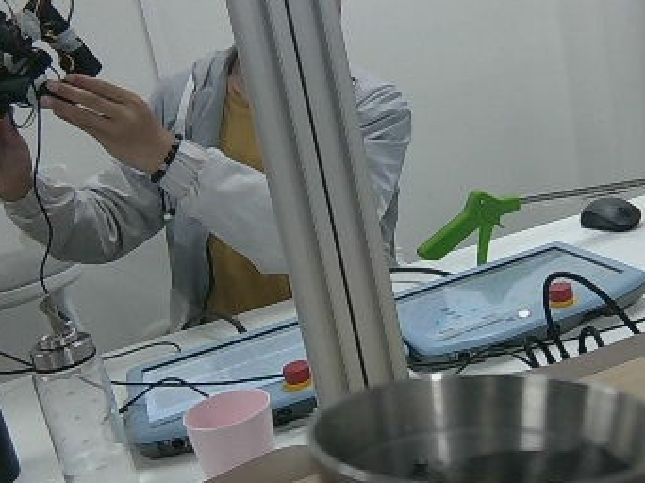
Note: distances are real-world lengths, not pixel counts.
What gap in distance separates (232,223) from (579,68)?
188.0cm

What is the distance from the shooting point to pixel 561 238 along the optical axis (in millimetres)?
1322

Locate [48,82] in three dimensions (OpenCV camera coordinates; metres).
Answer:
(-0.335, -0.196, 1.127)

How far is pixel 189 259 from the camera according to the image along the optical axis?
1.49 metres

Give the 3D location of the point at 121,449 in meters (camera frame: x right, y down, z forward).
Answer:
(-0.178, 0.186, 0.802)

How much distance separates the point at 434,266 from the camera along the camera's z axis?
1.28 metres

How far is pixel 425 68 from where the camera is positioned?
263.9 centimetres

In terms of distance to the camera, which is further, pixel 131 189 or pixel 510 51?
pixel 510 51

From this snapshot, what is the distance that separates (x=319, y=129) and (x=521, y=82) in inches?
91.45

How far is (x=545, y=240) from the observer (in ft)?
4.33

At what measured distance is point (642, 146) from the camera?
8.477 ft

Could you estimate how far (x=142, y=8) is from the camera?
236.7 cm

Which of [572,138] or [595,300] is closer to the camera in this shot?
[595,300]

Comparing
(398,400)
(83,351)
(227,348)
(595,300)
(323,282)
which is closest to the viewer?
(398,400)

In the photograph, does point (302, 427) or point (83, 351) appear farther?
point (302, 427)

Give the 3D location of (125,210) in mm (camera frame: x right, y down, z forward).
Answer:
(-329, -52, 1524)

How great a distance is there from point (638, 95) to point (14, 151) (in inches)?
75.08

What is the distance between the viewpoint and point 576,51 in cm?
274.1

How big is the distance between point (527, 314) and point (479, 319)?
54 mm

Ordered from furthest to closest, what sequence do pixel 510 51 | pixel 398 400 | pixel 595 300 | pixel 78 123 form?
pixel 510 51, pixel 78 123, pixel 595 300, pixel 398 400

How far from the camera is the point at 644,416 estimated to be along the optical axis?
0.796 feet

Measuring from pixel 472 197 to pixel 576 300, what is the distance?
11.11 inches

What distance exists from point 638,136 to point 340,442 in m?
2.56
